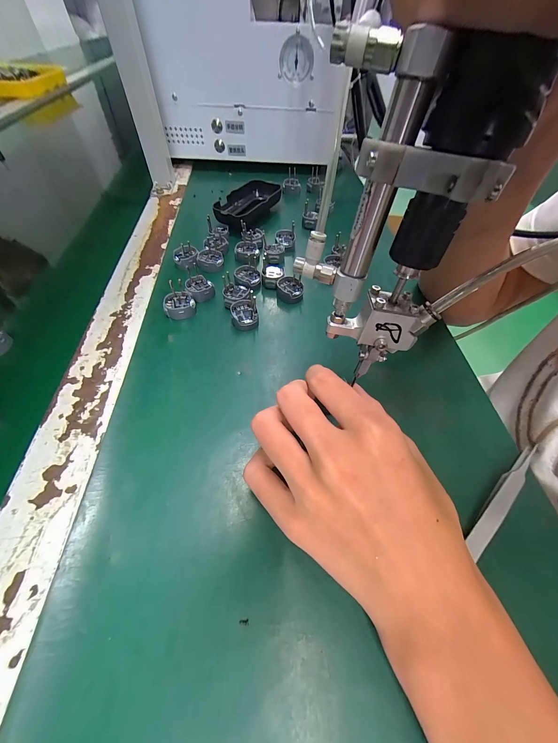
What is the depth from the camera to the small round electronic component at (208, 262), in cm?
29.8
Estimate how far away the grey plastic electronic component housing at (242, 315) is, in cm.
25.0
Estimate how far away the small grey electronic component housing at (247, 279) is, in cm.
28.0
